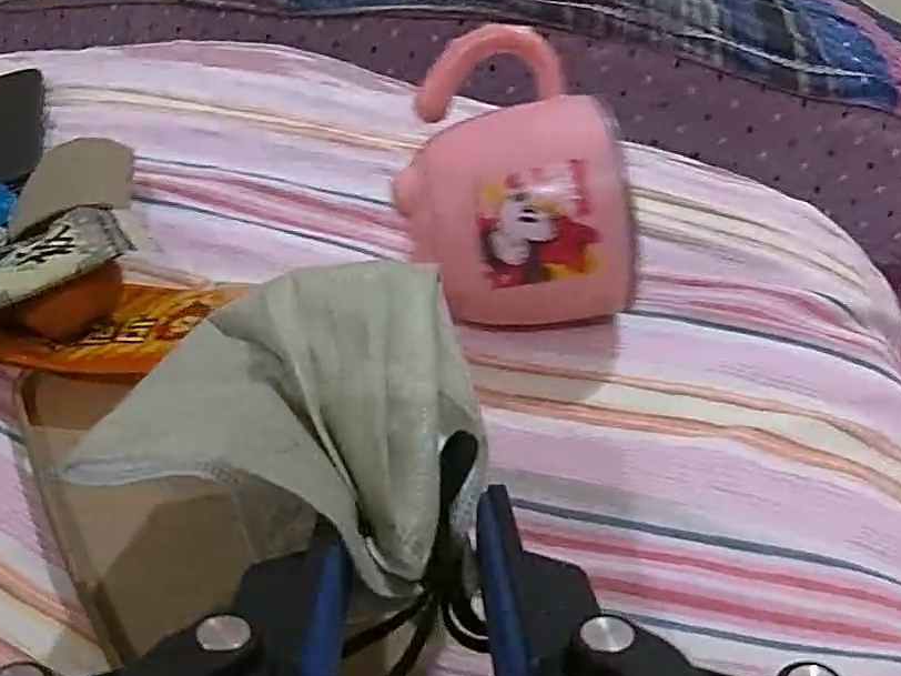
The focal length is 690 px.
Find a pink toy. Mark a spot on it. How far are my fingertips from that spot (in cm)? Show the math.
Where the fingertips would meet: pixel (415, 515), depth ≈ 12.9 cm
Pink toy: pixel (516, 201), depth ≈ 19.9 cm
Ahead = object depth - fingertip depth = 19.9 - 12.9 = 7.0 cm
Right of the fingertips ≈ 3.0 cm
Down from the fingertips ≈ -7.4 cm
Straight-line distance = sqrt(ahead^2 + right^2 + down^2) = sqrt(7.0^2 + 3.0^2 + (-7.4)^2) = 10.6 cm
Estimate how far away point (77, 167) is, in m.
0.255
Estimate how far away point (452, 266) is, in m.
0.211
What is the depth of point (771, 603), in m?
0.147
